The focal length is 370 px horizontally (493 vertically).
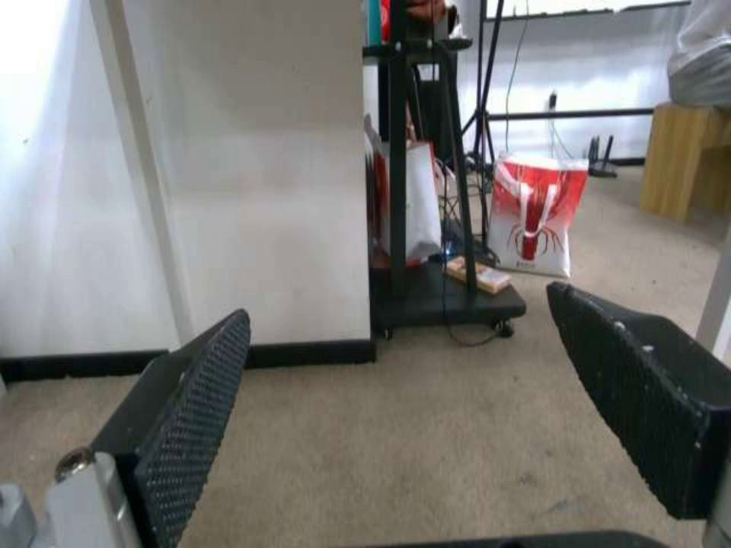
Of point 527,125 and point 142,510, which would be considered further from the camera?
point 527,125

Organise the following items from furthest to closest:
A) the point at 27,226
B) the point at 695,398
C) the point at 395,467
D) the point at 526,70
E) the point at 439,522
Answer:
the point at 526,70, the point at 27,226, the point at 395,467, the point at 439,522, the point at 695,398

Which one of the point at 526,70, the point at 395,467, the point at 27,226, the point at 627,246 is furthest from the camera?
the point at 526,70

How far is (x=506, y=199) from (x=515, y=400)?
0.652 meters

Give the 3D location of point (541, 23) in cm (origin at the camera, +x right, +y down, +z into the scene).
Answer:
(119.9, -132.4, 255.2)

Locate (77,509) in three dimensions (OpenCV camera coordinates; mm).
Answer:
(-52, 31, 66)

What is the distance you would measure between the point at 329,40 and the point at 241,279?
434 millimetres

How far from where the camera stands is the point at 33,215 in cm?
80.1

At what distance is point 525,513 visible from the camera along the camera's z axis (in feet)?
1.899

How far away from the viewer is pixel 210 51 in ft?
2.362

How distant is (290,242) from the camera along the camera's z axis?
839 mm

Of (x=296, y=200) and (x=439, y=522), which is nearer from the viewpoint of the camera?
(x=439, y=522)

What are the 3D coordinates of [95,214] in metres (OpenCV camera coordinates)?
(-0.598, -0.107, 0.807)

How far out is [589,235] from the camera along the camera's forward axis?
1.633 meters

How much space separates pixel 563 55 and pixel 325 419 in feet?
9.031

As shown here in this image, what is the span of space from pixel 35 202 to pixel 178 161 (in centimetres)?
32.7

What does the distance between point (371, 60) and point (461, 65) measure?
1950 mm

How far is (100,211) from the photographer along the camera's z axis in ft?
2.640

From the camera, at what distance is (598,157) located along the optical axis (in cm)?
282.3

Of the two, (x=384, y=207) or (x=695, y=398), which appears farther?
(x=384, y=207)

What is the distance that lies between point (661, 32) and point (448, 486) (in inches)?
123.17

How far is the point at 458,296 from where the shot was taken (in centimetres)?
101.5

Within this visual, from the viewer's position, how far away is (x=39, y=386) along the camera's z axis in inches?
35.39
